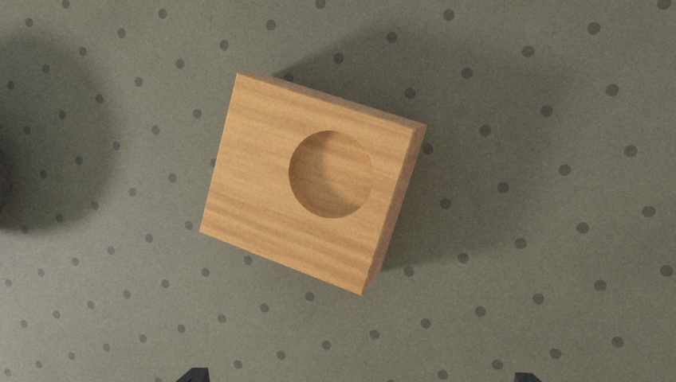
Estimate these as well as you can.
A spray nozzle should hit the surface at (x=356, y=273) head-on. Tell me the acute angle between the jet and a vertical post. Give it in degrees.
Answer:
0 deg
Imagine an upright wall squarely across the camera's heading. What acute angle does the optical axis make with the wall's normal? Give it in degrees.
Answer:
71 deg
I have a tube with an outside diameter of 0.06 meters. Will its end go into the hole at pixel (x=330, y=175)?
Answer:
nope
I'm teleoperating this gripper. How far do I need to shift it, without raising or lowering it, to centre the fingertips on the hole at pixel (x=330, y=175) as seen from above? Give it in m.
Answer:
0.06 meters
